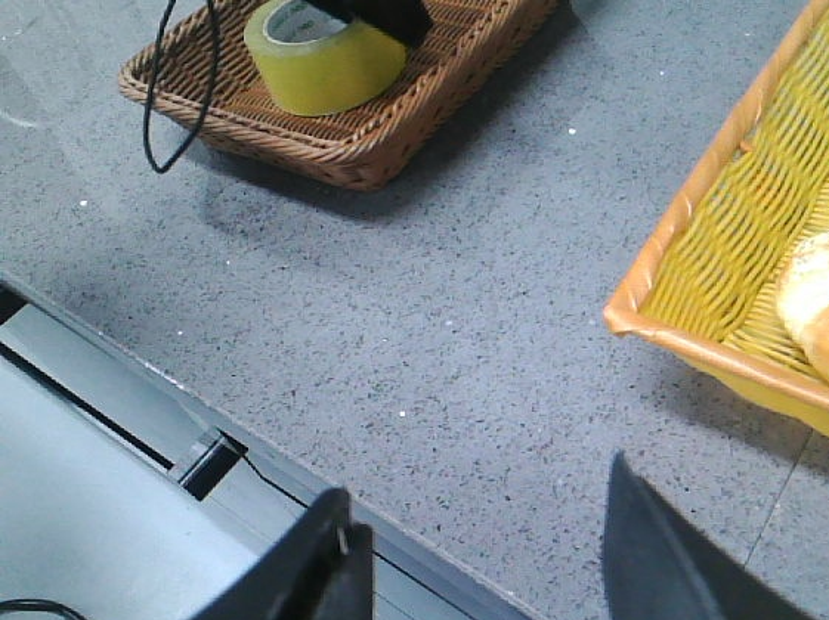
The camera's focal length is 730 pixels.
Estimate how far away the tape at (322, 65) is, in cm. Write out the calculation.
Physical size: about 10.6 cm
Edges: (244, 38), (385, 87)
Apparent size = sqrt((385 - 244)^2 + (87 - 38)^2) = 149 px
Distance = focal length * physical size / apparent size = 730 * 10.6 / 149 = 51.9 cm
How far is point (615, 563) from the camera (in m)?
0.10
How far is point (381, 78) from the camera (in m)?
0.54
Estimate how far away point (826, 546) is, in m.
0.30
